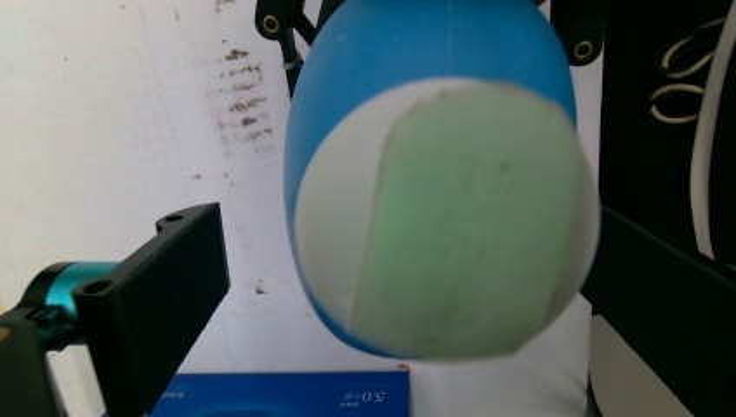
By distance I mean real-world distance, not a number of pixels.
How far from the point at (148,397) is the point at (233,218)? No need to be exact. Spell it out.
nine inches
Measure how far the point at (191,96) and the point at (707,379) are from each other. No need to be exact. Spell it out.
twelve inches
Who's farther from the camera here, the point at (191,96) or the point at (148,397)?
the point at (191,96)
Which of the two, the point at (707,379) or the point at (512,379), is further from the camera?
the point at (512,379)
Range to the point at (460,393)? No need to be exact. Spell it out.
twelve inches
